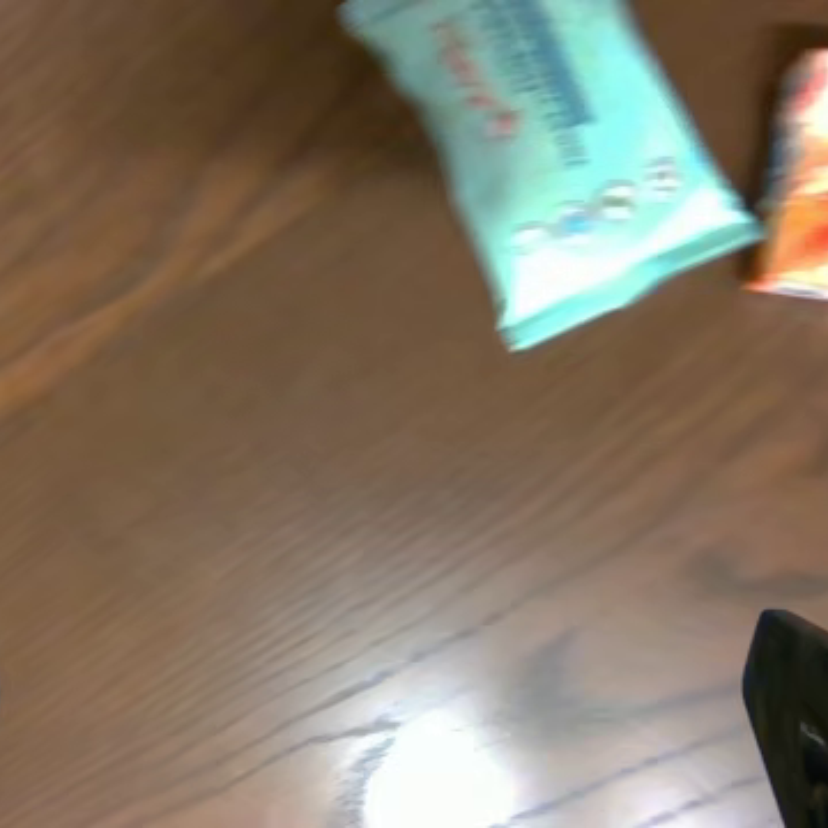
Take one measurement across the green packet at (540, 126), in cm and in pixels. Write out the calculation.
Actual size ≈ 7.3 cm
Opposite edges: (447, 174), (658, 67)
Apparent size = √((658 - 447)² + (174 - 67)²) = 237 px
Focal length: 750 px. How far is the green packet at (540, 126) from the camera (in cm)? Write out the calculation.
Depth = focal length × actual size / apparent size = 750 × 7.3 / 237 = 23.1 cm
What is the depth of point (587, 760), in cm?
26.8
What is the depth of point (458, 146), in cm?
24.4
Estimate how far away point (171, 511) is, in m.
0.285
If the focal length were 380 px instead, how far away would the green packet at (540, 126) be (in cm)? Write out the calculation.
Depth = focal length × actual size / apparent size = 380 × 7.3 / 237 = 11.7 cm
